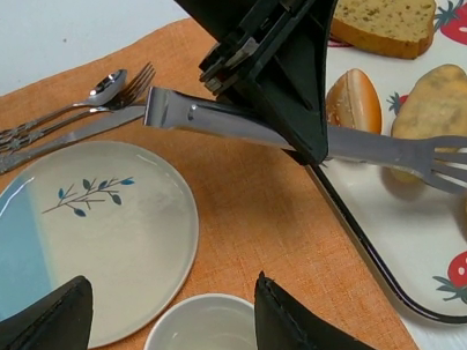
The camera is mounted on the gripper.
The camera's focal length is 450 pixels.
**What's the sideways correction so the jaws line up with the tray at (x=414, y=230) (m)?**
Right by 0.192 m

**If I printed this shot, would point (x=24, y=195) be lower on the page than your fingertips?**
No

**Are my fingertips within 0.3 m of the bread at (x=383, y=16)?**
No

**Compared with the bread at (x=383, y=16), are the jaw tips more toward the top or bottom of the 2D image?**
Bottom

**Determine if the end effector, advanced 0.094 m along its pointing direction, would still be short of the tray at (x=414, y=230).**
Yes

